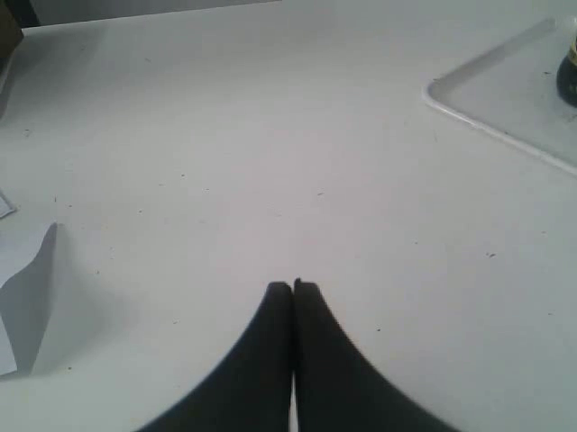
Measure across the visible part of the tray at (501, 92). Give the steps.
Real size: about 12.0 cm
Opposite edges: (424, 95), (557, 95)
Apparent size = 557 - 424 = 133 px
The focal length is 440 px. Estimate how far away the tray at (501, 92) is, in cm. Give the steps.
Depth = focal length * real size / apparent size = 440 * 12.0 / 133 = 39.7 cm
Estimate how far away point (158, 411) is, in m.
0.231
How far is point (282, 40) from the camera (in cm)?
55.6
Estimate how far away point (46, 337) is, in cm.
26.8
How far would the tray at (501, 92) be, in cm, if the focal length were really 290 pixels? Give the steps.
Depth = focal length * real size / apparent size = 290 * 12.0 / 133 = 26.2 cm
